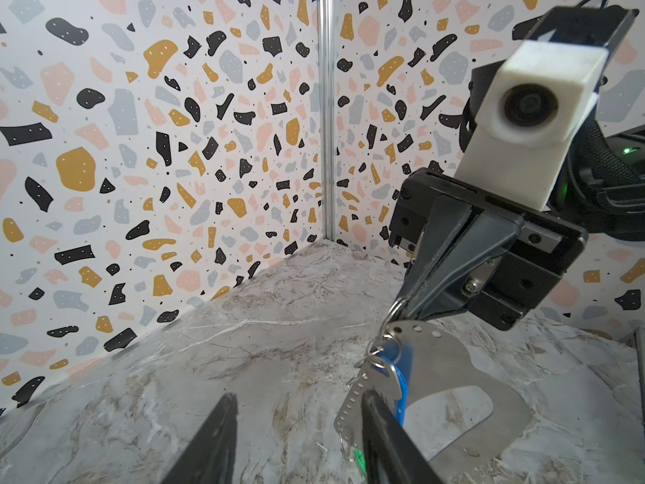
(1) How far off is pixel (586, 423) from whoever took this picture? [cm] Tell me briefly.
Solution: 40.6 centimetres, roughly.
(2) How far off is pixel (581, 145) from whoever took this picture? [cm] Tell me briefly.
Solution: 21.0 centimetres, roughly.
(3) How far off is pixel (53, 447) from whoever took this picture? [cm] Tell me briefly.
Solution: 34.7 centimetres, roughly.
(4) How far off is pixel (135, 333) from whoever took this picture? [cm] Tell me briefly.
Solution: 54.5 centimetres, roughly.
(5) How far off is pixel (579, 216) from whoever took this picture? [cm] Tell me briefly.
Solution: 21.3 centimetres, roughly.
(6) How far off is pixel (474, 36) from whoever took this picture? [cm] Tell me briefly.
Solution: 58.2 centimetres, roughly.
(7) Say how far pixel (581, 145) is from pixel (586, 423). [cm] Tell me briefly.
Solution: My estimate is 40.7 centimetres.
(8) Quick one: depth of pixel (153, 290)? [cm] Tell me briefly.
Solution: It's 55.8 centimetres away.
